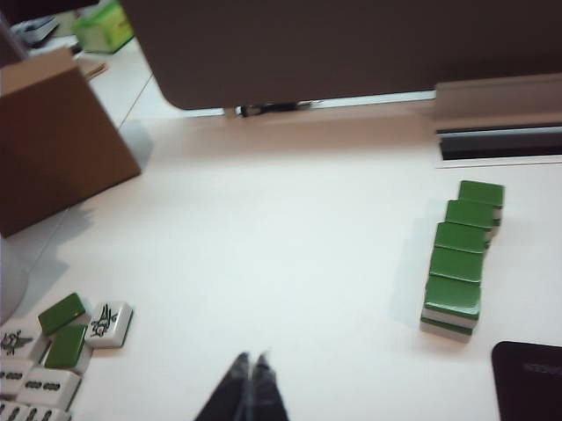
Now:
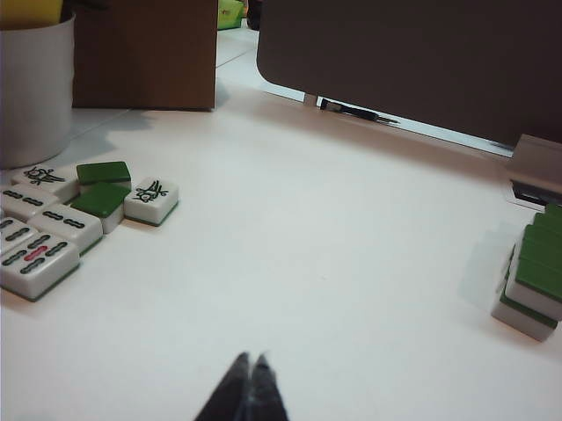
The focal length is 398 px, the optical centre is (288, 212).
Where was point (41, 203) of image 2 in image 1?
[21, 374]
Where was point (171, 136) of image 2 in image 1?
[112, 225]
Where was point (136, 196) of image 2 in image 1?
[93, 332]
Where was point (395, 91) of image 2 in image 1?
[303, 81]
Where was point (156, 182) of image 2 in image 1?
[106, 306]
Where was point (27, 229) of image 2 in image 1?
[18, 409]
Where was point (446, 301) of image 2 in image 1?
[378, 327]
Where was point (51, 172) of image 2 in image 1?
[20, 334]
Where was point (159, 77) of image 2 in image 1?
[77, 172]
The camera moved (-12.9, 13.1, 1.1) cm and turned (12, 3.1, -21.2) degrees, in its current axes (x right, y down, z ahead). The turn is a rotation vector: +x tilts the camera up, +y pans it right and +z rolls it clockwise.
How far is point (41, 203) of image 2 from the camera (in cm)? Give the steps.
Match in image 1: (21, 374)
Lens distortion: small
With the camera's turn undone = (21, 374) rotated by (-12, -3.1, 21.2) degrees = (-100, 356)
Shift in y = 356 - 203 = 153 px
Pixels from centre = 356 - 212 = 144 px
Depth = (focal length · move down - pixels from centre · move ahead) / shift = (398 · 13.1 - 144 · 1.1) / 153 = (5213.8 - 158.4) / 153 = 5055.4 / 153 = 33.0 cm
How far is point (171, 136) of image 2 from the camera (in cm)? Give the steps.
Match in image 1: (112, 225)
Lens distortion: small
With the camera's turn undone = (112, 225) rotated by (-12, -3.1, 21.2) degrees = (76, 238)
Shift in y = 238 - 136 = 102 px
Pixels from centre = 238 - 212 = 26 px
Depth = (focal length · move down - pixels from centre · move ahead) / shift = (398 · 13.1 - 26 · 1.1) / 102 = (5213.8 - 28.6) / 102 = 5185.2 / 102 = 50.8 cm
